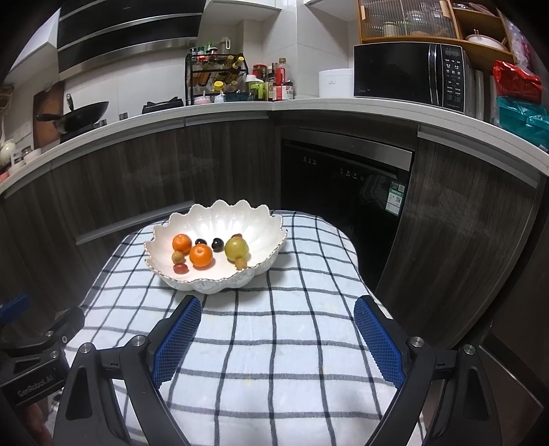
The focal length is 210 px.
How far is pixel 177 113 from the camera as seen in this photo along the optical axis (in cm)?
60.7

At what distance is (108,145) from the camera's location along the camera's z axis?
52.8 cm

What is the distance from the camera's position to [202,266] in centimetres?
38.8

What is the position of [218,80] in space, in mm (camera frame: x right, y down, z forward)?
(-339, -894, 936)

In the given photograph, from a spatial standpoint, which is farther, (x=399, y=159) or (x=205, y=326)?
(x=399, y=159)

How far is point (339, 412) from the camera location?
0.171 m

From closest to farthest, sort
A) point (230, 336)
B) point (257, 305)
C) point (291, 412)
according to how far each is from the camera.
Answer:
point (291, 412), point (230, 336), point (257, 305)

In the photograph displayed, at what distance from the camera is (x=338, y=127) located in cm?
57.6

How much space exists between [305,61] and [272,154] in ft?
1.812

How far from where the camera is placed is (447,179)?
340 millimetres

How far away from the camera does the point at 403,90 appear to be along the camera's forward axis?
478 mm

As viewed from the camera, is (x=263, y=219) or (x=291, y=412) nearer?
(x=291, y=412)

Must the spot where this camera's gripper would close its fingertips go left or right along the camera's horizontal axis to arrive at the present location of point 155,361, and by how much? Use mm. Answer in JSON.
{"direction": "left", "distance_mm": 47}

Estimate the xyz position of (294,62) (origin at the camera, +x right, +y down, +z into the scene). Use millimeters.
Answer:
(84, -880, 796)

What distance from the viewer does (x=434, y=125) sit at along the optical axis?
0.307 m

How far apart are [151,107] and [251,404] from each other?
3.481 ft

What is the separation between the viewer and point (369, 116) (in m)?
0.466

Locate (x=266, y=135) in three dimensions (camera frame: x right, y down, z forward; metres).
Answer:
(-0.050, -0.447, 0.859)

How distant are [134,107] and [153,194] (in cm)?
71.3

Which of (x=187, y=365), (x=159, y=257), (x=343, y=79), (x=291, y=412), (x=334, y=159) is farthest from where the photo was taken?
(x=343, y=79)

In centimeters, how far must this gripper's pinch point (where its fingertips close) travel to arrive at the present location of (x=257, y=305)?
21.9

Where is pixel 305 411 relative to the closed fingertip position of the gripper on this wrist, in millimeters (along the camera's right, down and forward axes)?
(30, 164, 50)

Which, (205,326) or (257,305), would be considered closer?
(205,326)

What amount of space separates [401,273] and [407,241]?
10.4 centimetres

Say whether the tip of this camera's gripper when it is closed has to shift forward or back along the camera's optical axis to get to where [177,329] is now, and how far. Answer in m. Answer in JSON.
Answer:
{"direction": "back", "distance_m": 0.050}

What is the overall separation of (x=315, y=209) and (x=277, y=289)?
0.518 m

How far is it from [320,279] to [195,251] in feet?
0.788
